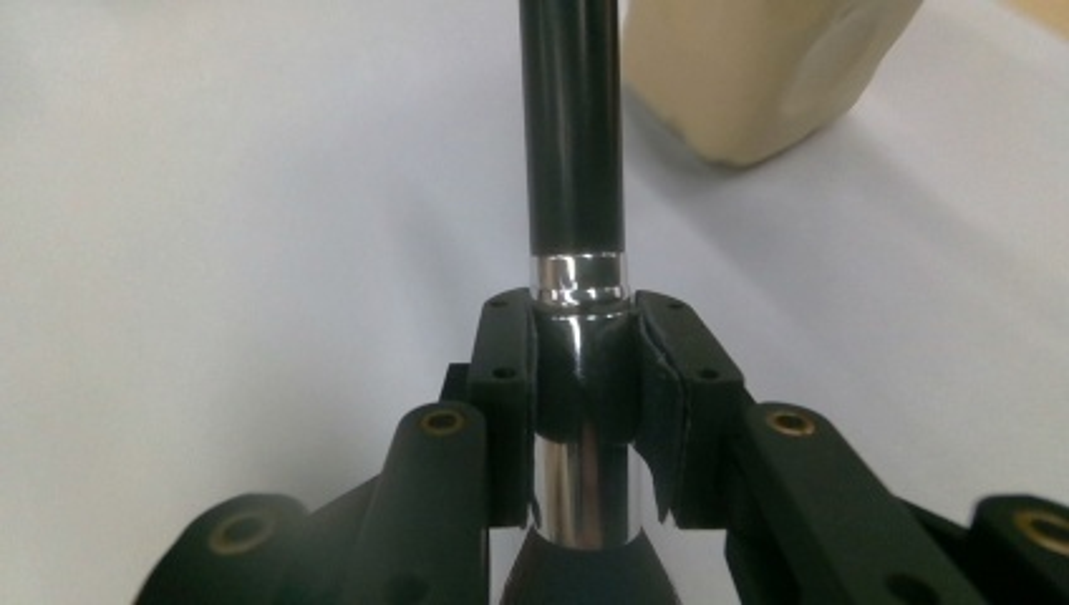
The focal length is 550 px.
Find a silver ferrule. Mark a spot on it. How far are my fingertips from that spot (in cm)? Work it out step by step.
Where the fingertips would meet: at (577, 333), depth ≈ 11.2 cm
Silver ferrule: at (588, 462), depth ≈ 8.8 cm
Forward = object depth - fingertip depth = 8.8 - 11.2 = -2.4 cm
Right of the fingertips ≈ 0.0 cm
Down from the fingertips ≈ 1.9 cm
Distance = √(forward² + right² + down²) = √((-2.4)² + 0.0² + 1.9²) = 3.1 cm
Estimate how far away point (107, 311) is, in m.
0.195
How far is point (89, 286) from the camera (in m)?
0.201
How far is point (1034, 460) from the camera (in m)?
0.165
